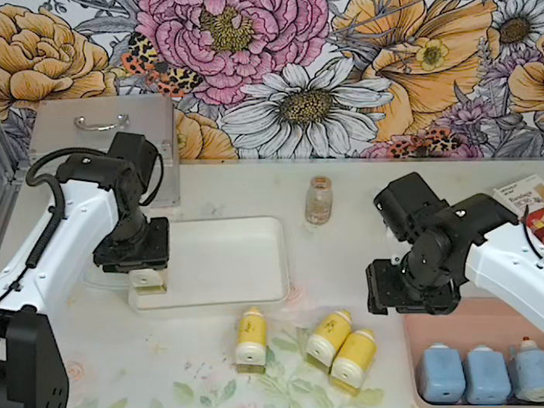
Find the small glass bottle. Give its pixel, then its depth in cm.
(319, 204), 112.7 cm
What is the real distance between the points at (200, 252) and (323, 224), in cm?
24.0
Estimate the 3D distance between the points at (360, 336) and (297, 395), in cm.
13.8
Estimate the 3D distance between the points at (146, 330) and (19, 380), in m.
0.503
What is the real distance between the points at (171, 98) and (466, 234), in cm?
72.7
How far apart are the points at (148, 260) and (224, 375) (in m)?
0.252
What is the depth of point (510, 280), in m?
0.554
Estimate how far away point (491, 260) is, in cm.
56.4
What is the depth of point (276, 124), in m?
1.208
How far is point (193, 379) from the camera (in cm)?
93.7
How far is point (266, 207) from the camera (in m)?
1.151
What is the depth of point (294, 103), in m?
1.166
